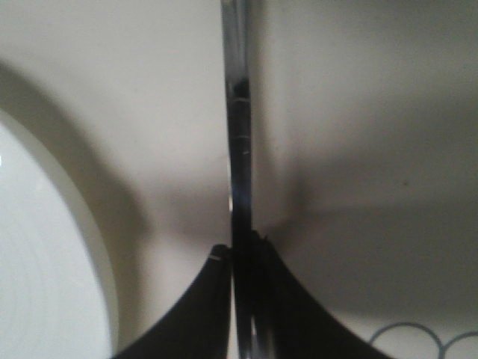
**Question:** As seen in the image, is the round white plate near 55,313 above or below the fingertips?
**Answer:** The round white plate near 55,313 appears below the fingertips in the image.

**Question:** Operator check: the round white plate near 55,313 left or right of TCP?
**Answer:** The round white plate near 55,313? left.

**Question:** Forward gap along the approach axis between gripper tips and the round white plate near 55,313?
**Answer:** About 2.3 cm along the axis.

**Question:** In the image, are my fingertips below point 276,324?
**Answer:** No.

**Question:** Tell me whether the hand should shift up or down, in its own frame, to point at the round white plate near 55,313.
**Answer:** You'd move down.

